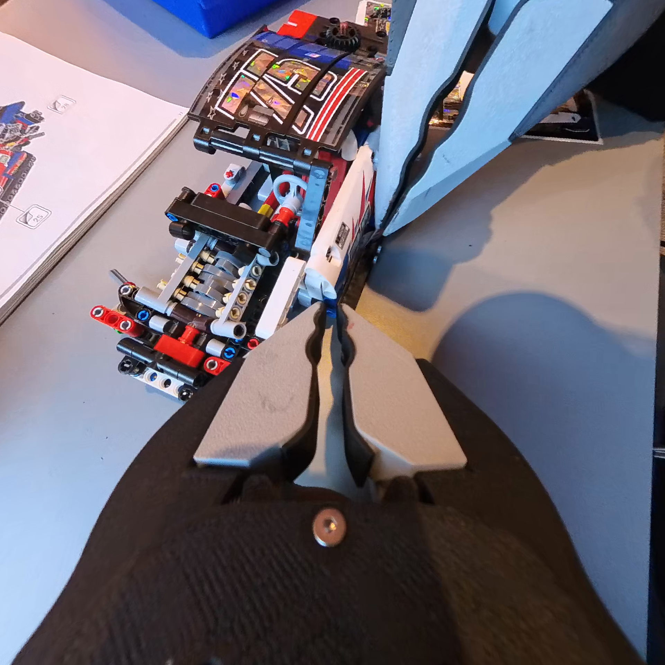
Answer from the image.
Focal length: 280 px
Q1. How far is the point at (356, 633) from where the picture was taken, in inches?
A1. 1.5

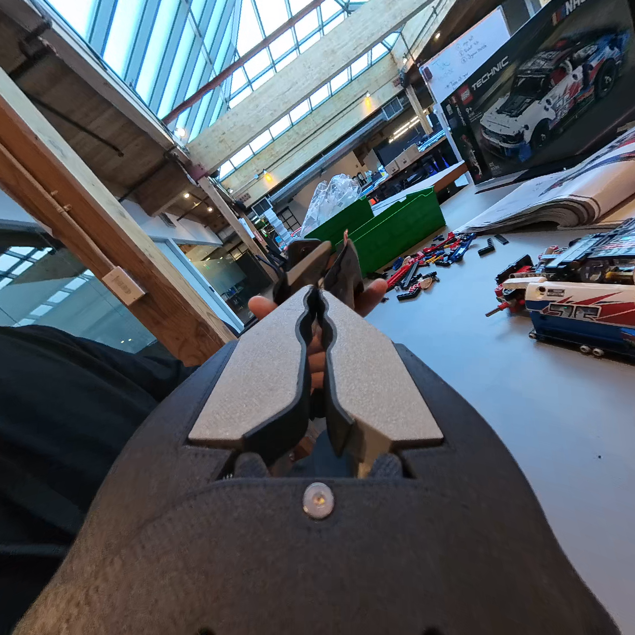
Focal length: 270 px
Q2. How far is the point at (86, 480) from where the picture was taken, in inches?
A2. 8.9

